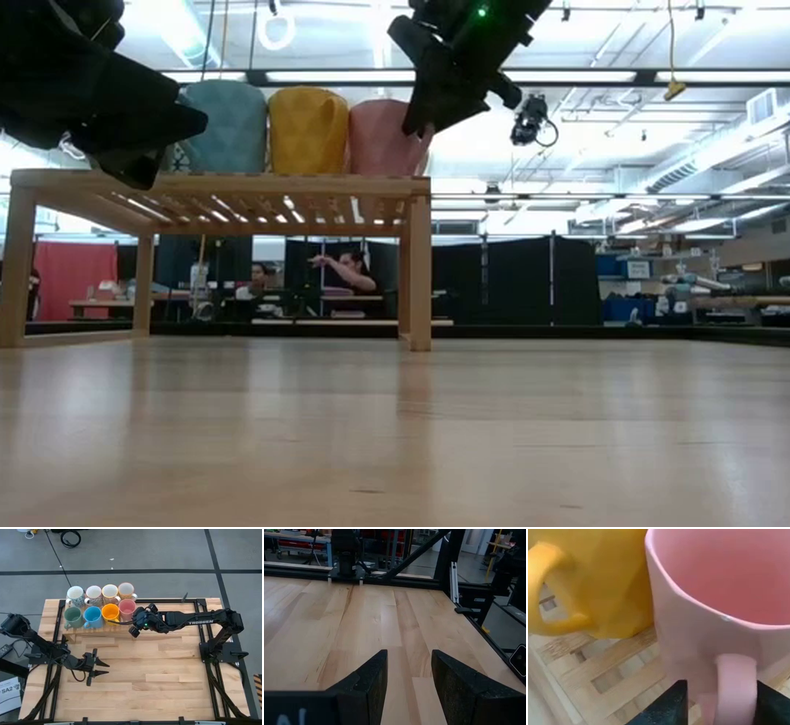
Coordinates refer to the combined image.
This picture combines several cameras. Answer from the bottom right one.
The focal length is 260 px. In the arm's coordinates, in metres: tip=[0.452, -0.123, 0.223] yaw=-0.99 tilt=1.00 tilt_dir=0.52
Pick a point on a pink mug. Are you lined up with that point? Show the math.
Pink mug: at (753, 586)
Spot straight below the gripper: (721, 689)
Gap right in the image ≈ 0.021 m
Gap up in the image ≈ 0.064 m
Image right, in the arm's axes = (cos(yaw), sin(yaw)) = (cos(-0.99), sin(-0.99)) = (0.549, -0.836)
Image up, in the arm's axes = (-sin(yaw), cos(yaw)) = (0.836, 0.549)
Move = gap right · image right + gap up · image up = 0.021 · (0.549, -0.836) + 0.064 · (0.836, 0.549) = (0.065, 0.018) m
New position = tip + move = (0.452, -0.123) + (0.065, 0.018) = (0.517, -0.105) m
Distance to move = √(0.065² + 0.018²) = 0.067 m
Lined up (within 0.02 m)? 0.067 ≥ 0.02, so no
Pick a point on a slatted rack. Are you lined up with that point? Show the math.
Slatted rack: at (600, 672)
Spot straight below the gripper: (721, 689)
Gap right in the image ≈ -0.068 m
Gap up in the image ≈ 0.039 m
Image right, in the arm's axes = (cos(yaw), sin(yaw)) = (cos(-0.99), sin(-0.99)) = (0.549, -0.836)
Image up, in the arm's axes = (-sin(yaw), cos(yaw)) = (0.836, 0.549)
Move = gap right · image right + gap up · image up = -0.068 · (0.549, -0.836) + 0.039 · (0.836, 0.549) = (-0.005, 0.078) m
New position = tip + move = (0.452, -0.123) + (-0.005, 0.078) = (0.447, -0.045) m
Distance to move = √((-0.005)² + 0.078²) = 0.078 m
Lined up (within 0.02 m)? 0.078 ≥ 0.02, so no
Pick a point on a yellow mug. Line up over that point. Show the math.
Yellow mug: at (592, 546)
Spot straight below the gripper: (721, 689)
Gap right in the image ≈ -0.058 m
Gap up in the image ≈ 0.051 m
Image right, in the arm's axes = (cos(yaw), sin(yaw)) = (cos(-0.99), sin(-0.99)) = (0.549, -0.836)
Image up, in the arm's axes = (-sin(yaw), cos(yaw)) = (0.836, 0.549)
Move = gap right · image right + gap up · image up = -0.058 · (0.549, -0.836) + 0.051 · (0.836, 0.549) = (0.011, 0.076) m
New position = tip + move = (0.452, -0.123) + (0.011, 0.076) = (0.463, -0.047) m
Distance to move = √(0.011² + 0.076²) = 0.077 m
Lined up already (within 0.02 m)? 0.077 ≥ 0.02, so no
